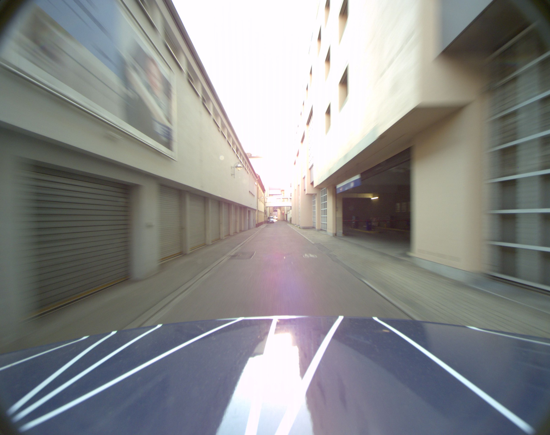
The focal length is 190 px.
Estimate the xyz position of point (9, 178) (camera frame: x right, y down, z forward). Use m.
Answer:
(-3.30, -0.51, 2.38)

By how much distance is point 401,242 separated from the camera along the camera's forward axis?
36.3ft

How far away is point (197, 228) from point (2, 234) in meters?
7.24

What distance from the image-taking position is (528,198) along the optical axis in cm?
317

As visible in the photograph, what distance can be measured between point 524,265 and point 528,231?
22.3 inches

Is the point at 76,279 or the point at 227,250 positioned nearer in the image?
the point at 76,279

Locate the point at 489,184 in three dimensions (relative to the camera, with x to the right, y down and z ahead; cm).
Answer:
(415, -69, 375)

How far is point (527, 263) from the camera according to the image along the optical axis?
3.17m

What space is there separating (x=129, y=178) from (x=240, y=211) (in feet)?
54.1

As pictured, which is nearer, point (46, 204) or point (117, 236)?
point (46, 204)

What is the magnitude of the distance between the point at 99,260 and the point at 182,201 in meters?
4.12

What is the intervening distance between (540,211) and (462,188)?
1.08 meters

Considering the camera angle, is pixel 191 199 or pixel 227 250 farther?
pixel 227 250

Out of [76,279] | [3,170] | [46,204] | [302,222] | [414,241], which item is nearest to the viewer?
[3,170]

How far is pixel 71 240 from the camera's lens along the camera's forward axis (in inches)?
135

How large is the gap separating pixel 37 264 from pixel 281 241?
35.4 ft

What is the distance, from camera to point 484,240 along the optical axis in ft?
12.5

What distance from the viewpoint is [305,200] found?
2293cm

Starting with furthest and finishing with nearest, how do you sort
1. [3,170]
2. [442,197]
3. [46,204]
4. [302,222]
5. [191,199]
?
[302,222] → [191,199] → [442,197] → [46,204] → [3,170]

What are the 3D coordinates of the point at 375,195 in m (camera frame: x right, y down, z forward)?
(11.76, -2.91, 22.87)

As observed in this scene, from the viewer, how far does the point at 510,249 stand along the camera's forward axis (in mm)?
3519

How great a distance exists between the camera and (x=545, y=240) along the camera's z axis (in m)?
3.04

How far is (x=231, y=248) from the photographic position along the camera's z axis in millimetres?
10312
